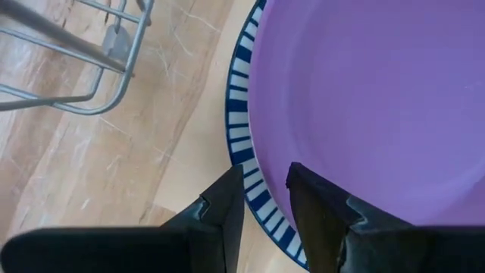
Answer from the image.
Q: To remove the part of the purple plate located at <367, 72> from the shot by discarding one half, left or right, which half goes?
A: right
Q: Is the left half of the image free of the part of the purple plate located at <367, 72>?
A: yes
